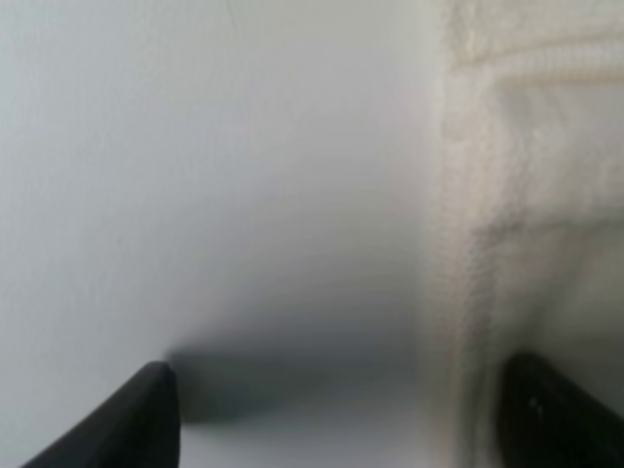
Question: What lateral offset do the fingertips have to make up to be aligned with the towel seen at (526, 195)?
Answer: right: 33 millimeters

